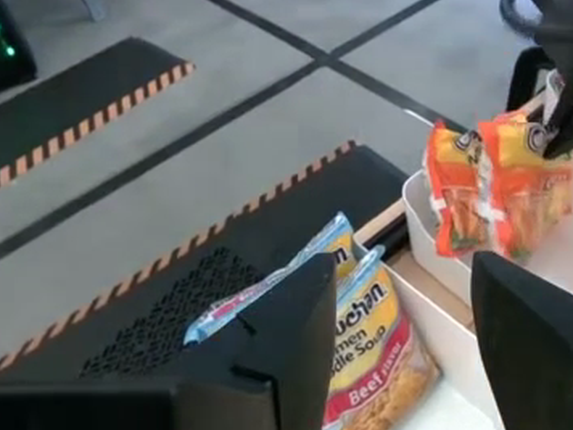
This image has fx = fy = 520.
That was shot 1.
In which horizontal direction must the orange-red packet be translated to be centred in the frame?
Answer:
Left.
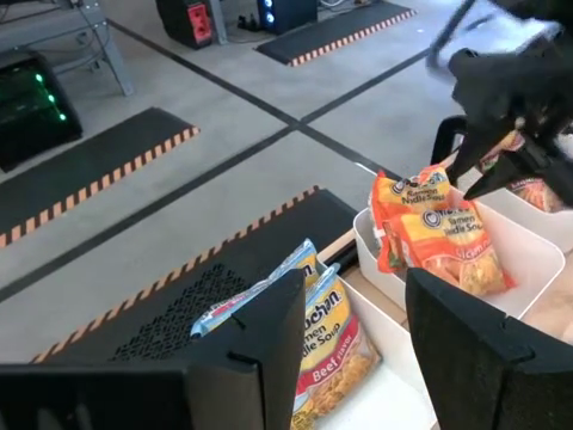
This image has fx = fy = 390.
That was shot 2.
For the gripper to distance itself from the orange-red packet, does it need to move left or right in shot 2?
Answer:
Left.
